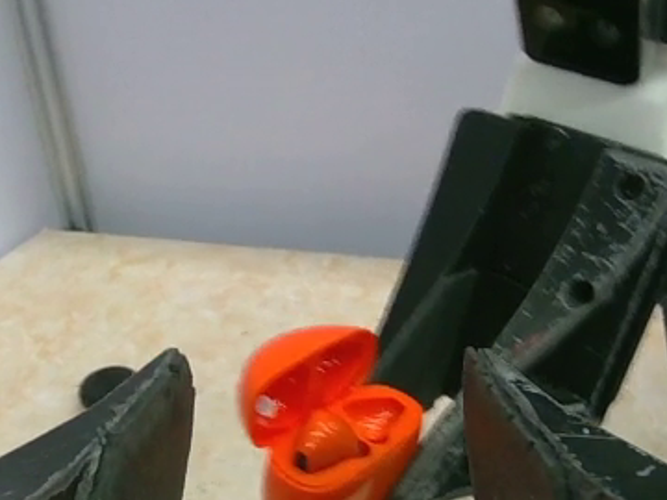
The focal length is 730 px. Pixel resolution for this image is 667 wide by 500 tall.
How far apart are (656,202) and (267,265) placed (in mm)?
599

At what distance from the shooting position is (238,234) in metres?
0.884

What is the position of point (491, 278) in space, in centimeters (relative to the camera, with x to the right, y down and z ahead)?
(5.2, 1.0, 23.8)

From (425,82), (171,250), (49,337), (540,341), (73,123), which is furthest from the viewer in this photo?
(73,123)

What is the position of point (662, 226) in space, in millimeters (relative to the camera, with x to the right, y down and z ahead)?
(91, -6, 202)

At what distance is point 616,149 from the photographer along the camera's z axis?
0.209 metres

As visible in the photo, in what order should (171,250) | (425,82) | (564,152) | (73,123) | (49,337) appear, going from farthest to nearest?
(73,123) → (171,250) → (425,82) → (49,337) → (564,152)

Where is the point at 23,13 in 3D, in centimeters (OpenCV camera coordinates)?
(-35.1, -26.7, 81.9)

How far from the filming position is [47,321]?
27.20 inches

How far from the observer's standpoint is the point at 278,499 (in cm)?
16.1

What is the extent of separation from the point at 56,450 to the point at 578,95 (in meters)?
0.193

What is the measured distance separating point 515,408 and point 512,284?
12.9 cm

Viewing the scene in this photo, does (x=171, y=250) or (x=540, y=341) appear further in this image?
(x=171, y=250)

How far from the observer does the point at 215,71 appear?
2.628ft

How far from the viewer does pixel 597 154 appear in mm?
216

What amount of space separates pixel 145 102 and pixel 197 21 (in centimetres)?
12.2

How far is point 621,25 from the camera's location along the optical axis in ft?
0.675

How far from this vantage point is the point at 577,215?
0.205 m

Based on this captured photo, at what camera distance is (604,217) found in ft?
0.662

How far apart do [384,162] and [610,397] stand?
574mm

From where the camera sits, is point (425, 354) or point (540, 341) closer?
point (540, 341)

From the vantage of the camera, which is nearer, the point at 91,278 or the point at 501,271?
the point at 501,271

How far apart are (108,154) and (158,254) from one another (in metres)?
0.168
